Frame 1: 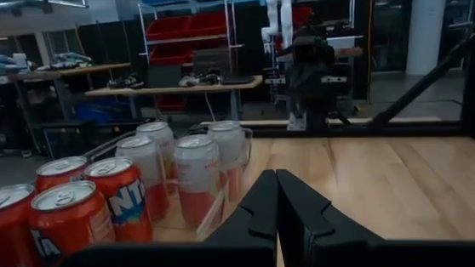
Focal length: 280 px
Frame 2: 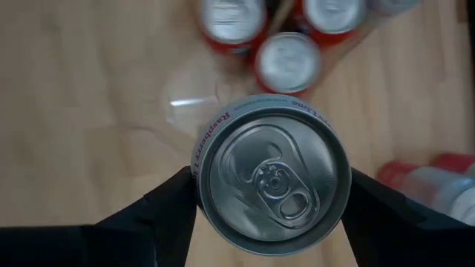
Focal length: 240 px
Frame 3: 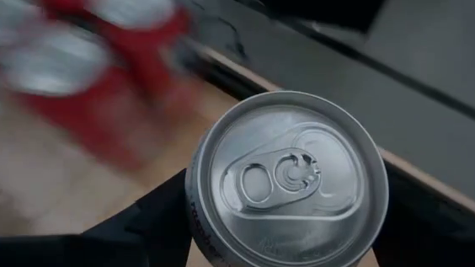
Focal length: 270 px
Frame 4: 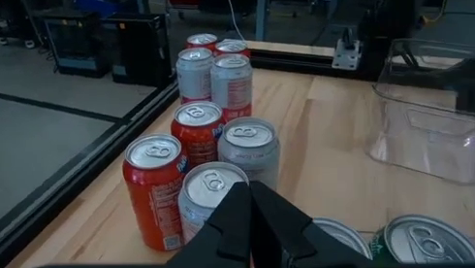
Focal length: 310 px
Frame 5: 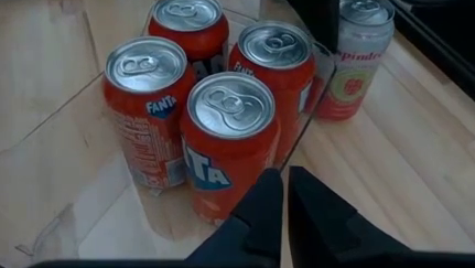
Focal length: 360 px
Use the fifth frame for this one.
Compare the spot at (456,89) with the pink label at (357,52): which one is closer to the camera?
the pink label at (357,52)
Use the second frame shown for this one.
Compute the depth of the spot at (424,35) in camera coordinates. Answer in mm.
~344 millimeters
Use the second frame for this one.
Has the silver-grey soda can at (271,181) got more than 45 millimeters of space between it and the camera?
yes
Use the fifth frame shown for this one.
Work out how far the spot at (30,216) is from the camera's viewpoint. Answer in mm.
~304 millimeters
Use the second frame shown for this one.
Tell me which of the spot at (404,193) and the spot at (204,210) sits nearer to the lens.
the spot at (204,210)
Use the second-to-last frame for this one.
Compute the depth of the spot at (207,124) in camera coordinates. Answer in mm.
~338 millimeters
